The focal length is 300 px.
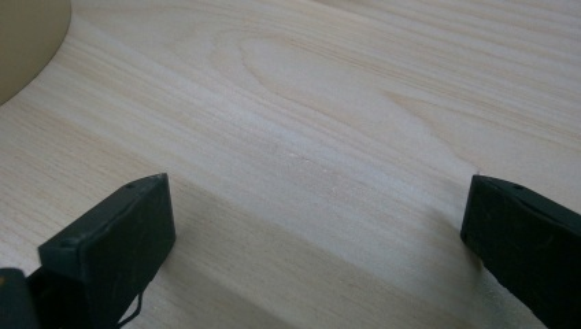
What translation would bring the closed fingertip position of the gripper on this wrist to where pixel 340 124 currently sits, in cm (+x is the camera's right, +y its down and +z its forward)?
(1.1, -2.2, 0.5)

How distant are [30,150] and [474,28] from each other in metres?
0.200

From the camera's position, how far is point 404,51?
136 millimetres

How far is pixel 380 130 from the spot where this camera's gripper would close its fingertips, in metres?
0.033

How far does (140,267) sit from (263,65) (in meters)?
0.096

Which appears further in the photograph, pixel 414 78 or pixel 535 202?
pixel 414 78

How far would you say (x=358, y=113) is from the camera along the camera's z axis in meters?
0.120

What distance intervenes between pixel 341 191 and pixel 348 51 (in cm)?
6.9

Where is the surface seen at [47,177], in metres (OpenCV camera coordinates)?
(-0.089, 0.005, 0.108)

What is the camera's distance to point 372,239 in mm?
97

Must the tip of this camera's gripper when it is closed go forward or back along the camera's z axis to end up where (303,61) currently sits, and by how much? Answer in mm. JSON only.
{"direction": "forward", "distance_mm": 21}

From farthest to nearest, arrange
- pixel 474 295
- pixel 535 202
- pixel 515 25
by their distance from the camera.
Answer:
pixel 515 25
pixel 474 295
pixel 535 202

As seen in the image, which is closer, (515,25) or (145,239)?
(145,239)

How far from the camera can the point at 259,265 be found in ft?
0.308

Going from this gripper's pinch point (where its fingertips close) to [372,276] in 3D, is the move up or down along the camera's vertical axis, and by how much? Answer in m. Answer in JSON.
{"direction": "down", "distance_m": 0.028}

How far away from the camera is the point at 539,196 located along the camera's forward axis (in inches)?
2.66

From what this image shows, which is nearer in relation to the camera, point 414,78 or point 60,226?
point 60,226

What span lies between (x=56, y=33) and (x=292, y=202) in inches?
5.34

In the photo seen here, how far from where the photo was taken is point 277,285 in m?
0.091

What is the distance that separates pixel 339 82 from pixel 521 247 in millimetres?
87

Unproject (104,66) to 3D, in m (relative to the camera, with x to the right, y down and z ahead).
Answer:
(-0.083, -0.044, 0.132)

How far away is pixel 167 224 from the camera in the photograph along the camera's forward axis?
0.081 metres

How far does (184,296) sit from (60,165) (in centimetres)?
7.0

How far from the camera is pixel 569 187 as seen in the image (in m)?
0.105

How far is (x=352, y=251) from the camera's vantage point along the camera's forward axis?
0.313ft

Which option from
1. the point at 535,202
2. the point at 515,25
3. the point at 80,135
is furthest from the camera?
the point at 515,25

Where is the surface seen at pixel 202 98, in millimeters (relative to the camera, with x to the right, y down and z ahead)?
(-37, -28, 124)
